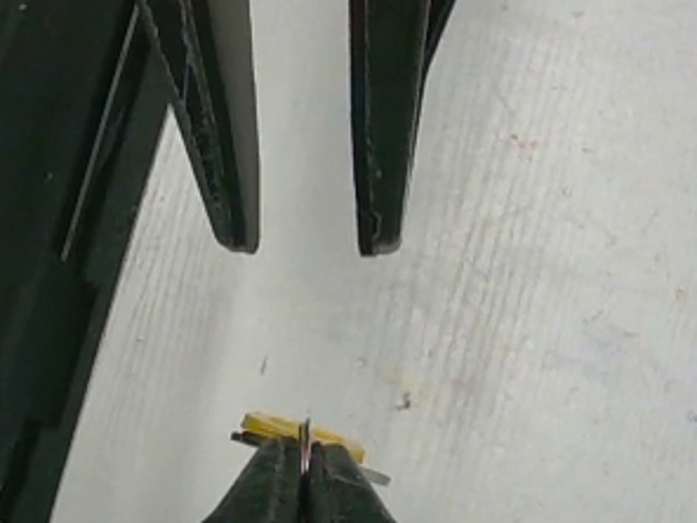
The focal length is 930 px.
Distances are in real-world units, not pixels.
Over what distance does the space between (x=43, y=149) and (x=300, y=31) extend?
10.1 cm

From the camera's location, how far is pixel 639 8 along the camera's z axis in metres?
0.35

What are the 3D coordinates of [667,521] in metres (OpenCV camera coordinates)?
(0.111, 0.090, 0.318)

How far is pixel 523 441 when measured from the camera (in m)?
0.32

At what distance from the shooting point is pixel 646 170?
0.34m

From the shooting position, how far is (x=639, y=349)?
32.9 centimetres

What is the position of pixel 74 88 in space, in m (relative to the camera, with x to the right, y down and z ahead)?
(-0.098, -0.061, 0.334)

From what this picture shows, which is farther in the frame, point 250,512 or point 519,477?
point 519,477

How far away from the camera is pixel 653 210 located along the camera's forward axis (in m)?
0.34

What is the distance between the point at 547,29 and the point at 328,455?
0.834 ft

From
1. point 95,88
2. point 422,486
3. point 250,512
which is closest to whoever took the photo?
point 250,512

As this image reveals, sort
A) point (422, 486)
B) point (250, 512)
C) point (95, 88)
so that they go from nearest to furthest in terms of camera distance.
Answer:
1. point (250, 512)
2. point (422, 486)
3. point (95, 88)

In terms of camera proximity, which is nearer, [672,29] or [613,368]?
[613,368]

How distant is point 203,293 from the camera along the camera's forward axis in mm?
322

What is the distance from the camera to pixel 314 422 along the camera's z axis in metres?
0.32

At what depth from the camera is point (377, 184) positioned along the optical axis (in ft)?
0.43

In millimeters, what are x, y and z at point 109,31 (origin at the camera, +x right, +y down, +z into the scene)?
(-86, -82, 339)

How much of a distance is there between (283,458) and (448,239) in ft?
0.67

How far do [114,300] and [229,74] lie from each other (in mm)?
211

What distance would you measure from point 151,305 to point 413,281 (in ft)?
0.30

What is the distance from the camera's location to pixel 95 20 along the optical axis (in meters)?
0.34

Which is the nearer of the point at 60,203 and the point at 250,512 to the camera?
the point at 250,512

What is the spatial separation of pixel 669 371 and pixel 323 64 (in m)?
0.17
